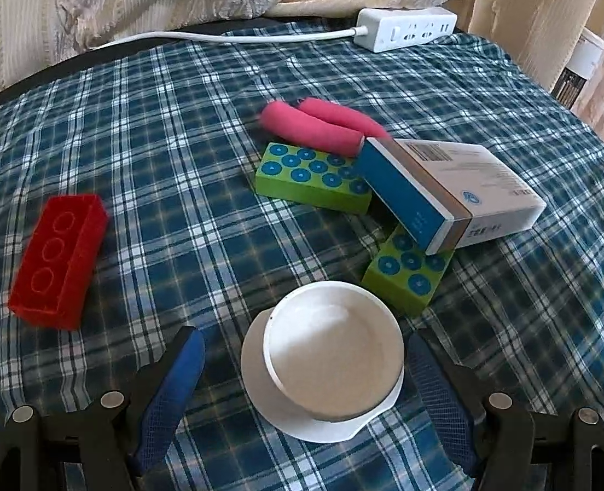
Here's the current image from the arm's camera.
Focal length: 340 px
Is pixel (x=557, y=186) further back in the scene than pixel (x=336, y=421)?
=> Yes
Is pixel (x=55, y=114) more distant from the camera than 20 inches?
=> No
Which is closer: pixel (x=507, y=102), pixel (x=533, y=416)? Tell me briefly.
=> Looking at pixel (x=507, y=102) and pixel (x=533, y=416), the camera sits closer to pixel (x=533, y=416).
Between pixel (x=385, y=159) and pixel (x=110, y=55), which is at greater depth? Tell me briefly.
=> Given pixel (x=385, y=159) and pixel (x=110, y=55), the farther one from the lens is pixel (x=110, y=55).
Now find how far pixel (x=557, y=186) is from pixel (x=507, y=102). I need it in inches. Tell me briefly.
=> The direct distance between pixel (x=507, y=102) and pixel (x=557, y=186) works out to 5.2 inches.
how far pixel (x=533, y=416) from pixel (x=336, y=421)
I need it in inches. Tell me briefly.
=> Measured in 3D, the distance from pixel (x=533, y=416) to pixel (x=336, y=421) is 2.3 inches.
